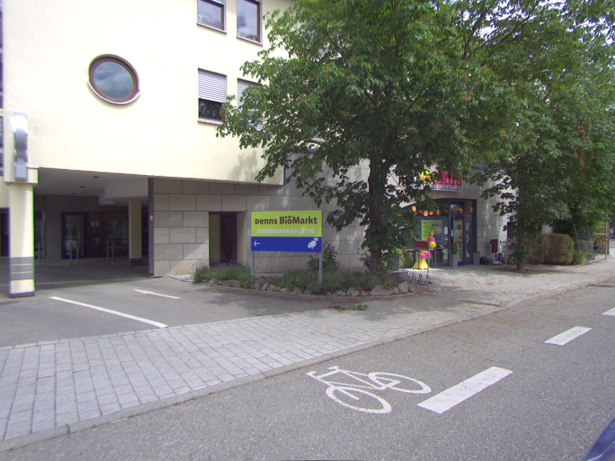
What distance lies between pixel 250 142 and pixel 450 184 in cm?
934

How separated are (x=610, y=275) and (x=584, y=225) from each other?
860cm

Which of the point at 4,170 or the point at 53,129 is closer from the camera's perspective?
the point at 4,170

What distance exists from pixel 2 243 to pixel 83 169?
27.8 m

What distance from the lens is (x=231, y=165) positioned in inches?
471

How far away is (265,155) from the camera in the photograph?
10.5m

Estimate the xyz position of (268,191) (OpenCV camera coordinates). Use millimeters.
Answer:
(-1324, -1258, 12946)

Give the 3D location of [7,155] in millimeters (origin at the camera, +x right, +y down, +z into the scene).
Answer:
(-6747, -1643, 8862)

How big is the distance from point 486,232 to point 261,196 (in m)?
11.0

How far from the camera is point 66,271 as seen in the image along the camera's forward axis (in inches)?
562

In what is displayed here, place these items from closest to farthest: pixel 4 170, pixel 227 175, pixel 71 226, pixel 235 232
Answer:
pixel 4 170 < pixel 227 175 < pixel 235 232 < pixel 71 226

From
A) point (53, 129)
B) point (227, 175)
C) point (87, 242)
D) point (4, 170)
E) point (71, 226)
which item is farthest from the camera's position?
point (71, 226)

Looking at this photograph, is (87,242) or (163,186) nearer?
(163,186)

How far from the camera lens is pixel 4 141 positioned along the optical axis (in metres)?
8.68

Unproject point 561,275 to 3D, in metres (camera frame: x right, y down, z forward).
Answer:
(8.92, 1.53, 13.06)

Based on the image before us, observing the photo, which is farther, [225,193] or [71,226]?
[71,226]

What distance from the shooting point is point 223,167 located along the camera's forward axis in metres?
11.8

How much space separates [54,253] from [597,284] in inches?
889

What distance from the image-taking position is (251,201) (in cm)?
1278

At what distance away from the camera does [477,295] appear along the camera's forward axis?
924 centimetres

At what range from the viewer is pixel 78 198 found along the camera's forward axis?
773 inches

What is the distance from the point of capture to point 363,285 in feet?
32.4

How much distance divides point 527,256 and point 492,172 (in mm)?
4089
